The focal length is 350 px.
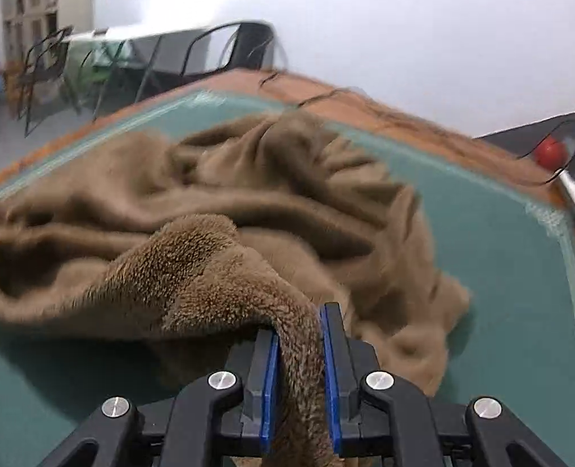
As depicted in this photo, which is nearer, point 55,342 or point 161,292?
point 161,292

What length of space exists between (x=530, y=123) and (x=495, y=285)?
6.204 feet

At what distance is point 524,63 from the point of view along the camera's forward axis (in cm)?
142.7

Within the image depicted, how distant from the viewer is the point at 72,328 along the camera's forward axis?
135mm

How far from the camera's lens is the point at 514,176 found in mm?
508

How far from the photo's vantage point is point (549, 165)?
4.917ft

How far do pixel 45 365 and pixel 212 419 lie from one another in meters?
0.20

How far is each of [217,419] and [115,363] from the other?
0.564 feet

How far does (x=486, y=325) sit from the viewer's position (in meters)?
0.26

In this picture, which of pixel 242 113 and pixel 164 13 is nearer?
pixel 242 113

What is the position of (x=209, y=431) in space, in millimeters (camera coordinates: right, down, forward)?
(-16, 40, 62)

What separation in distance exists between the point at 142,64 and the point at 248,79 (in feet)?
5.72

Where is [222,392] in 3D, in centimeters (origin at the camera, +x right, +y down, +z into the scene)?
(-1.5, 3.7, 7.3)

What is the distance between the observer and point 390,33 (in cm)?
167.3

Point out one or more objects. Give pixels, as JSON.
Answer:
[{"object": "crumpled brown fleece garment", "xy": [240, 220]}]

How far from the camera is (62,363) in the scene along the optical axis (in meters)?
0.19

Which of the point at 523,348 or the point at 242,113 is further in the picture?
the point at 242,113

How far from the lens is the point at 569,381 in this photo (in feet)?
0.69
